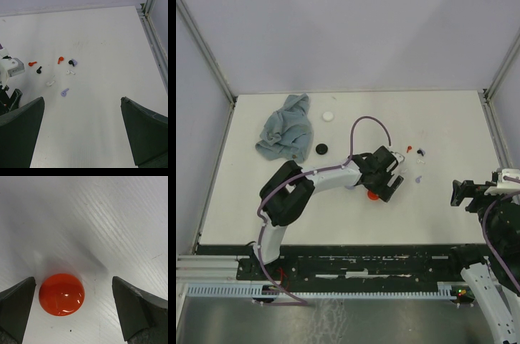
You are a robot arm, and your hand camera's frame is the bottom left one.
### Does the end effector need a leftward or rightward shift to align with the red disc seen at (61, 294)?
Left.

